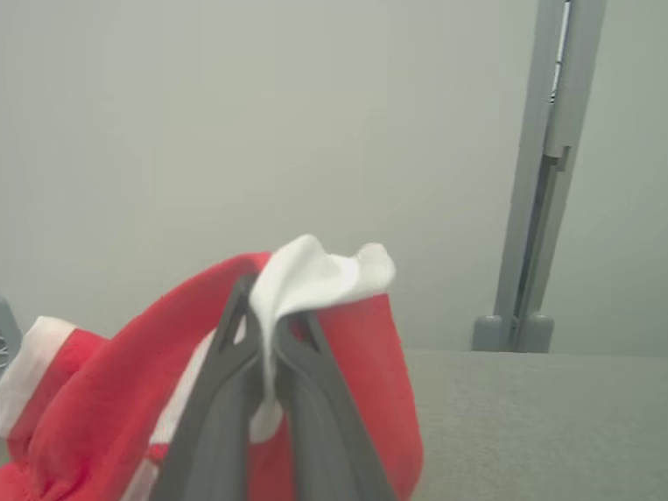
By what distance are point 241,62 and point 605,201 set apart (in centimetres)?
53.3

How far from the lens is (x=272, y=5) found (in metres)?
0.547

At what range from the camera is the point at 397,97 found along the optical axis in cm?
58.8

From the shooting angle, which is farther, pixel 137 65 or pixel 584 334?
pixel 584 334

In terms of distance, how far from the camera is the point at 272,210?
0.670 meters

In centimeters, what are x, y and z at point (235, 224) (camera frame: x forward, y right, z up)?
(68.6, -15.9, 4.1)

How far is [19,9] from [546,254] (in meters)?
0.852

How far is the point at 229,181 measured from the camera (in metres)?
0.654

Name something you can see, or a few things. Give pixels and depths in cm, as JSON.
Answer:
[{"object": "plain pale partition wall", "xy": [205, 99], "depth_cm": 60.4}]

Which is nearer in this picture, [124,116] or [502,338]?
[124,116]

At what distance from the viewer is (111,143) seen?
0.642 m

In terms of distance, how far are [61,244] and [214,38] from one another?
1.537 feet

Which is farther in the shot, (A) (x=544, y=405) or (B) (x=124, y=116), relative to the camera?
(B) (x=124, y=116)

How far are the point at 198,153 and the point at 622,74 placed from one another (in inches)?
22.27

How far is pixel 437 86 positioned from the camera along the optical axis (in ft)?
1.897

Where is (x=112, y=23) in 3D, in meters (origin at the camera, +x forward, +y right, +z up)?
(0.565, -0.308, 0.319)

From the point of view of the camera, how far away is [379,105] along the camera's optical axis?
0.593 meters

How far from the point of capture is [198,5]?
21.70 inches
